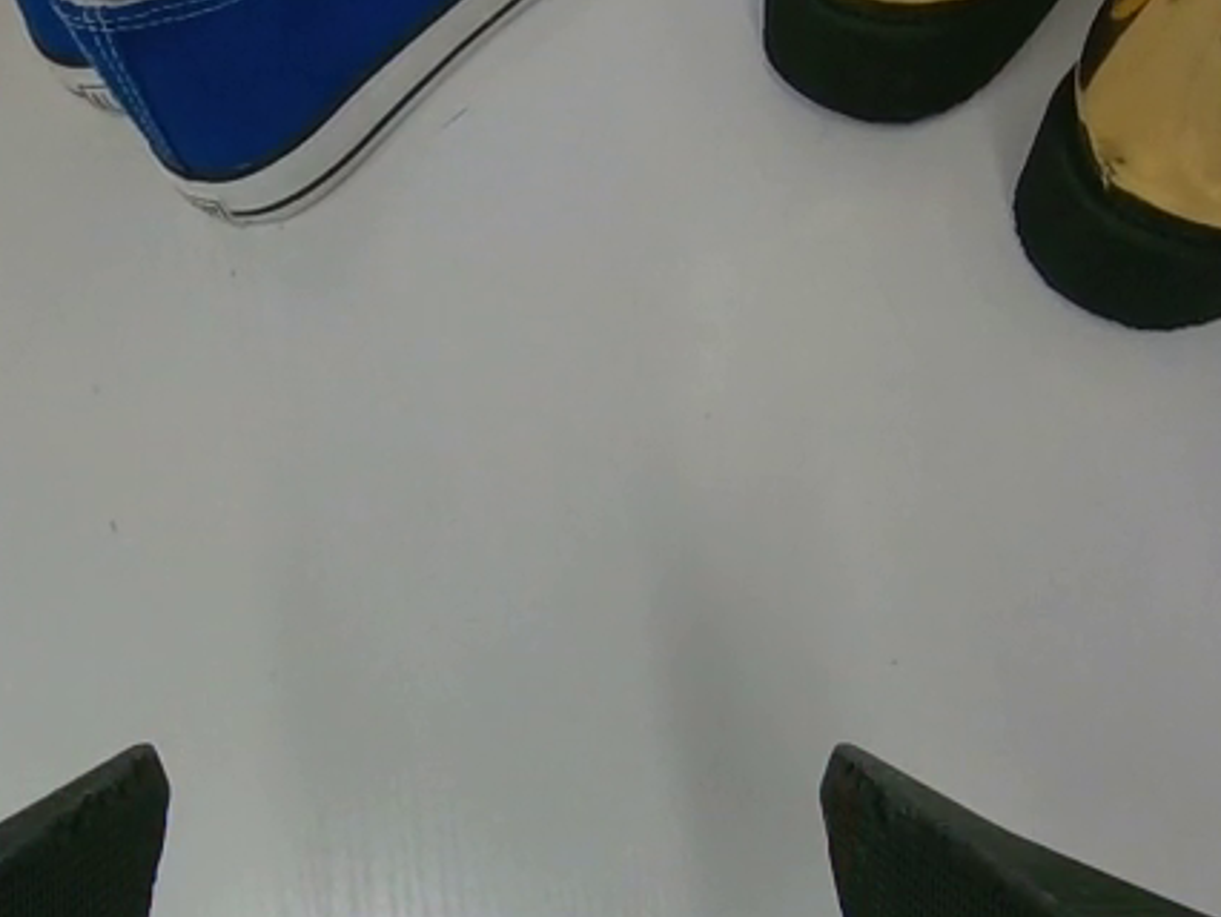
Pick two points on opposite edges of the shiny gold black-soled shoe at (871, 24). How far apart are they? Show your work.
Real size: about 6.9 cm
Edge pixels: (766, 24), (1036, 24)
Size in the image = 1036 - 766 = 270 px
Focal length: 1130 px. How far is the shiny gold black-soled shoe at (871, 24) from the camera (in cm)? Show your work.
Depth = focal length * real size / size in the image = 1130 * 6.9 / 270 = 28.9 cm
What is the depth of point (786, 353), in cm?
30.2
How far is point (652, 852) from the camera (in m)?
0.282
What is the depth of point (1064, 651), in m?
0.269
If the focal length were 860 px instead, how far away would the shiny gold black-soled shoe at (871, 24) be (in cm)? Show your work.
Depth = focal length * real size / size in the image = 860 * 6.9 / 270 = 22.0 cm
